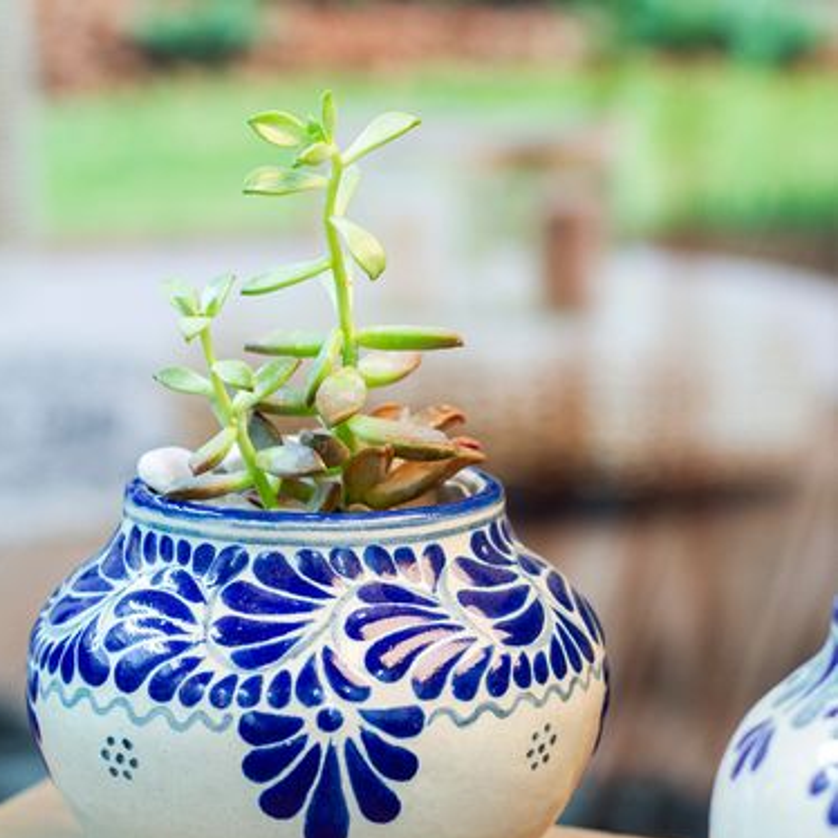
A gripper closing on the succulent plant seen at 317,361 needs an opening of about 0.08 m.
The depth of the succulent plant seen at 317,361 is 0.83 m.
